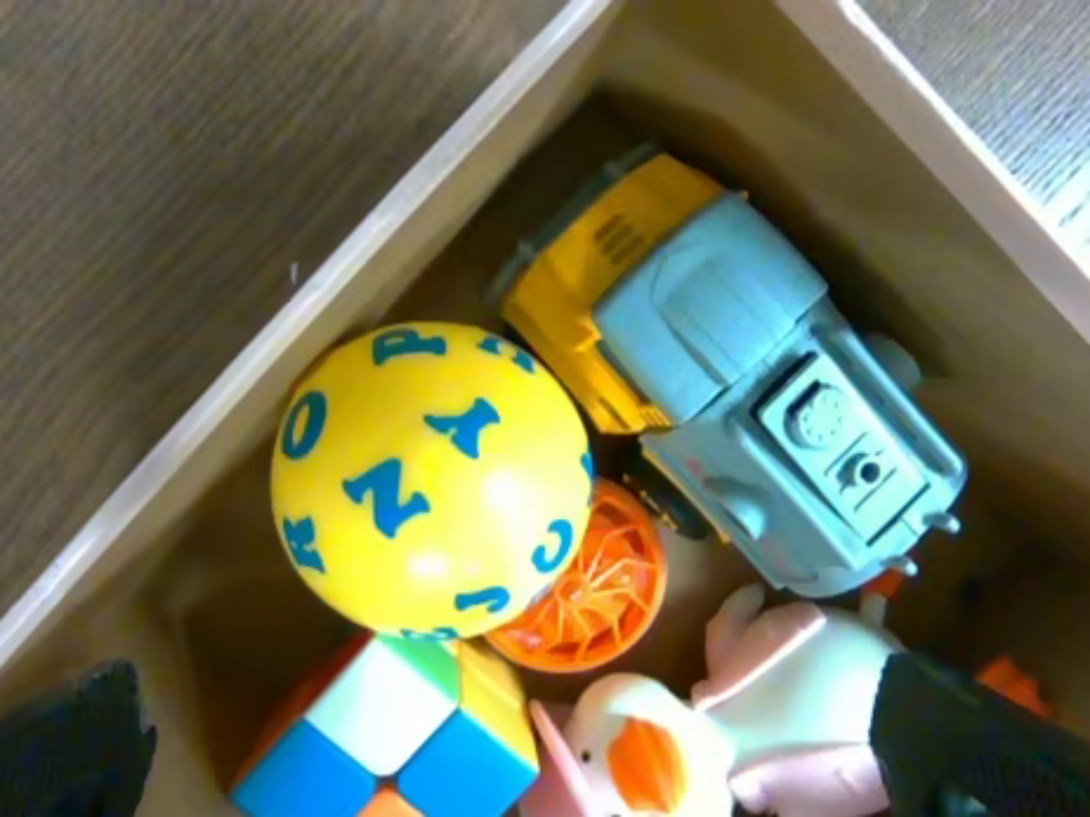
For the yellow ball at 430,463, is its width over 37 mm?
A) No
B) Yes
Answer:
B)
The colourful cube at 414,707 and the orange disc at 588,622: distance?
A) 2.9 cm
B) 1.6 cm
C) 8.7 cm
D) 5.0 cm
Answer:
D)
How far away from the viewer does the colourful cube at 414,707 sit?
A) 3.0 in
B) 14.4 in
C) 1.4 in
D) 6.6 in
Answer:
D)
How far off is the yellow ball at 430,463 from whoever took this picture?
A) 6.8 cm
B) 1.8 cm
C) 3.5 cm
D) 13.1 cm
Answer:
D)
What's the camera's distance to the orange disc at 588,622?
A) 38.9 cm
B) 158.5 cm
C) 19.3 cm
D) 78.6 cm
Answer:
C)
